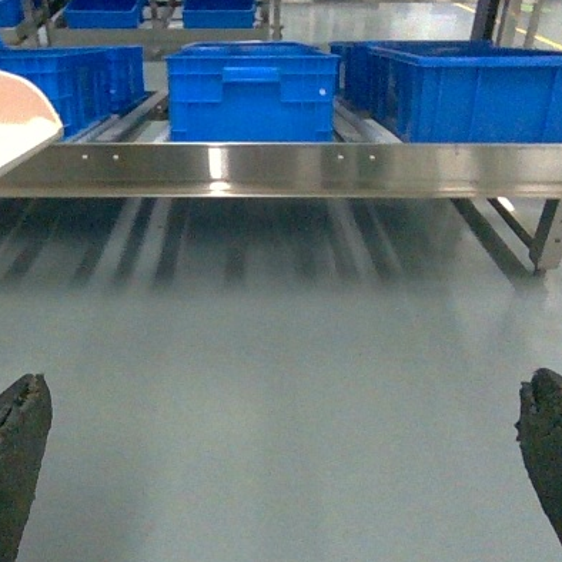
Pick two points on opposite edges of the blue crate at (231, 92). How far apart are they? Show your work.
Real size ≈ 30.4 cm
Edge pixels: (170, 92), (334, 92)
Apparent size = 334 - 170 = 164 px
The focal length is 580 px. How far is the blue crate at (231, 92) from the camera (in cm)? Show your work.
Distance from the camera = focal length · real size / apparent size = 580 · 30.4 / 164 = 107.5 cm
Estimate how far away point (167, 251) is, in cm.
146.5
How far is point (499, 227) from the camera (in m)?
1.541
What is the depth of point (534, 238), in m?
1.331
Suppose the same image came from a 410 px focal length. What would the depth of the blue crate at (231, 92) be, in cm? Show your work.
Distance from the camera = focal length · real size / apparent size = 410 · 30.4 / 164 = 76.0 cm
